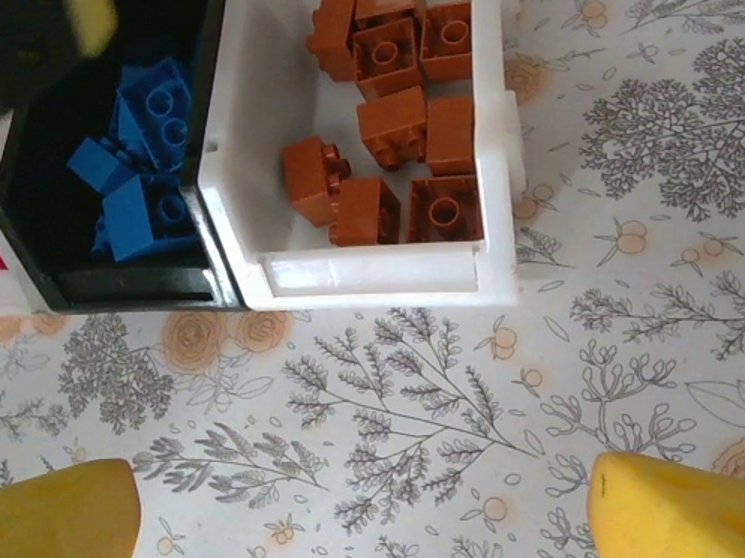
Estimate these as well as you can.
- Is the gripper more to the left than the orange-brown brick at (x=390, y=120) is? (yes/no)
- yes
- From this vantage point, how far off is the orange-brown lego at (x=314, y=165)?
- approximately 11 inches
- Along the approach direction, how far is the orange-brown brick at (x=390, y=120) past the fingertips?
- approximately 8 inches
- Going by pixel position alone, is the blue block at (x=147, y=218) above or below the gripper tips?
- above
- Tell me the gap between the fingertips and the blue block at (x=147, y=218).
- approximately 8 inches
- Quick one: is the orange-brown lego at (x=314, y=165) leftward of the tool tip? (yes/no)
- yes
